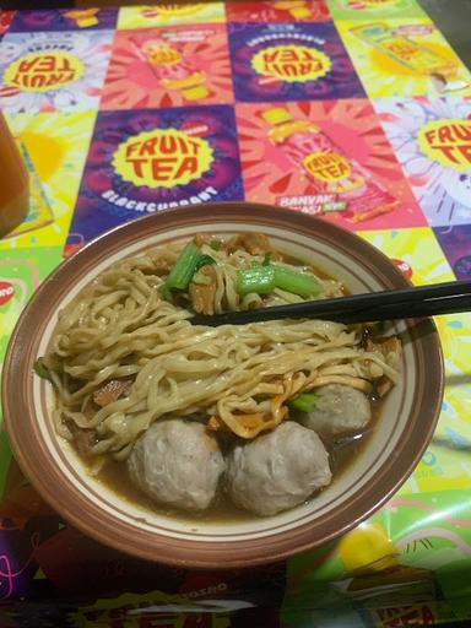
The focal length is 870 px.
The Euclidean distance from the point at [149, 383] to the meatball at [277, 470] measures 7 centimeters.
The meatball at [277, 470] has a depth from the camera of 34 centimeters.
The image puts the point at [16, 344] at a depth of 37 centimeters.
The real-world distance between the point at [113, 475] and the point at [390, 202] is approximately 23 centimeters.
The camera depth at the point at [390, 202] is 49 centimeters.
